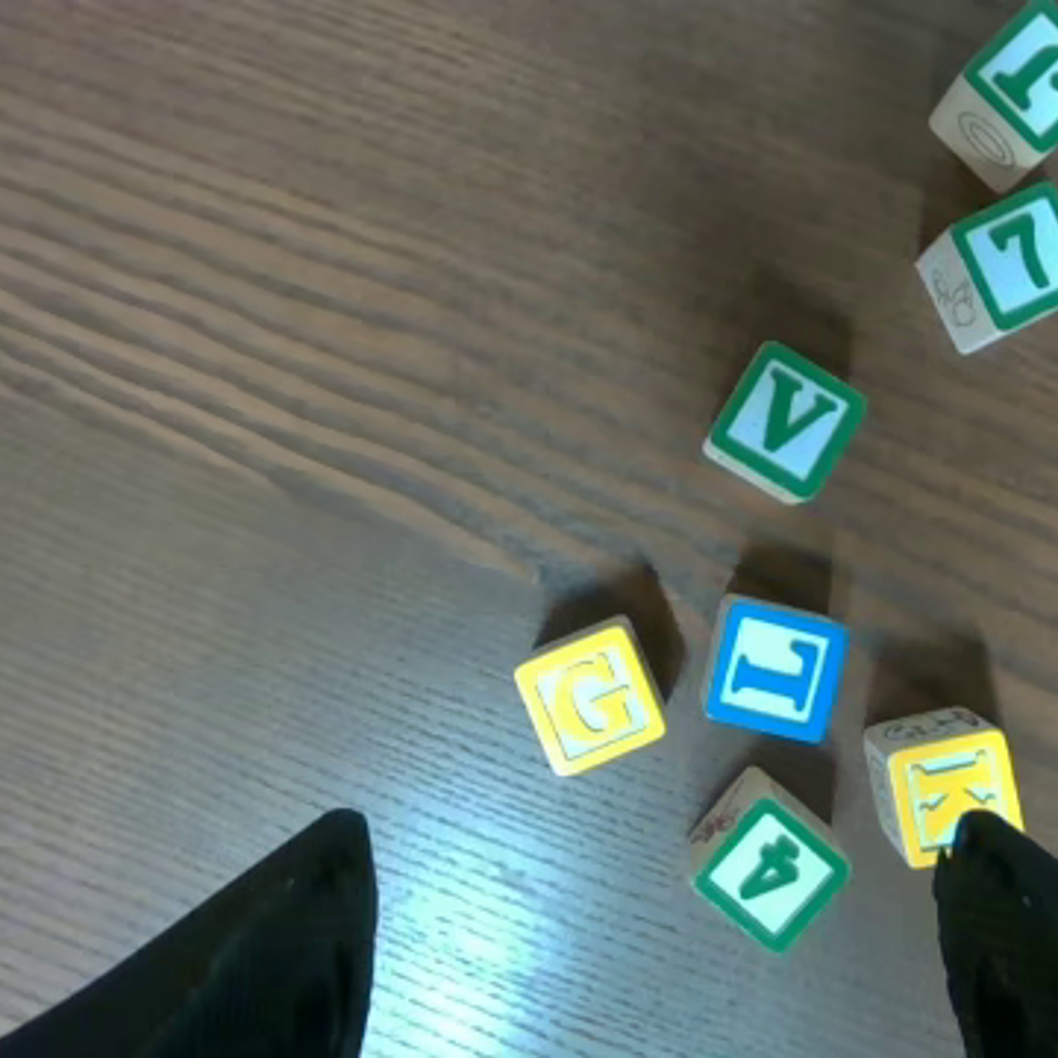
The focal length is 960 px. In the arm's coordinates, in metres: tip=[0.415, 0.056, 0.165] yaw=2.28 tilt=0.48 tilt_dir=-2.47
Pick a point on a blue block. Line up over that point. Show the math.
Blue block: pixel (777, 662)
Spot straight below the gripper: (636, 682)
Offset right in the image ≈ 0.035 m
Offset up in the image ≈ 0.006 m
Image right, in the arm's axes = (cos(yaw), sin(yaw)) = (cos(2.28), sin(2.28)) = (-0.651, 0.759)
Image up, in the arm's axes = (-sin(yaw), cos(yaw)) = (-0.759, -0.651)
Move = offset right · image right + offset up · image up = 0.035 · (-0.651, 0.759) + 0.006 · (-0.759, -0.651) = (-0.027, 0.023) m
Target = tip + move = (0.415, 0.056) + (-0.027, 0.023) = (0.388, 0.079) m
Distance to move = √((-0.027)² + 0.023²) = 0.035 m
Lined up before the move (within 0.02 m)? 0.035 ≥ 0.02, so no
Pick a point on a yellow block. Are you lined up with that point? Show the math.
Yellow block: pixel (589, 689)
Spot straight below the gripper: (636, 682)
Offset right in the image ≈ -0.012 m
Offset up in the image ≈ -0.002 m
Image right, in the arm's axes = (cos(yaw), sin(yaw)) = (cos(2.28), sin(2.28)) = (-0.651, 0.759)
Image up, in the arm's axes = (-sin(yaw), cos(yaw)) = (-0.759, -0.651)
Move = offset right · image right + offset up · image up = -0.012 · (-0.651, 0.759) + (-0.002) · (-0.759, -0.651) = (0.009, -0.008) m
Target = tip + move = (0.415, 0.056) + (0.009, -0.008) = (0.424, 0.048) m
Distance to move = √(0.009² + (-0.008)²) = 0.012 m
Lined up (within 0.02 m)? 0.012 < 0.02, so yes
